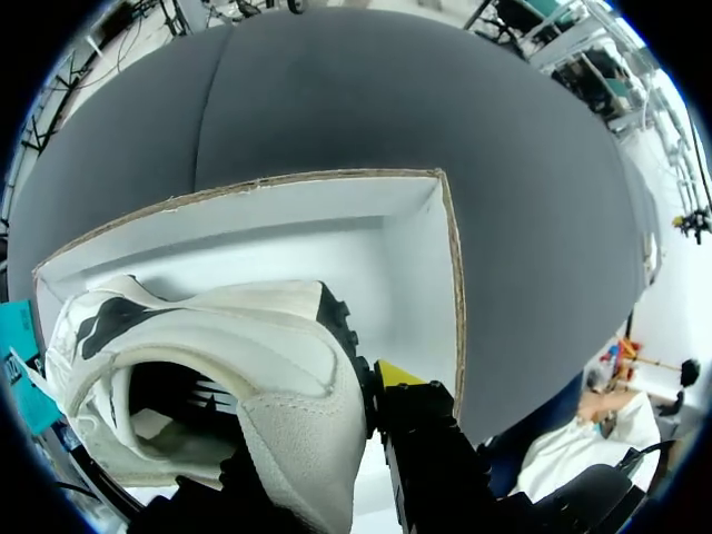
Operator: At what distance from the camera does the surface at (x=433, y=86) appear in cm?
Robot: 20.8 cm
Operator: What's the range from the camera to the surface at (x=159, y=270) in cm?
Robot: 15.7 cm
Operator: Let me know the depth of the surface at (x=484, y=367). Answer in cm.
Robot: 22.3 cm
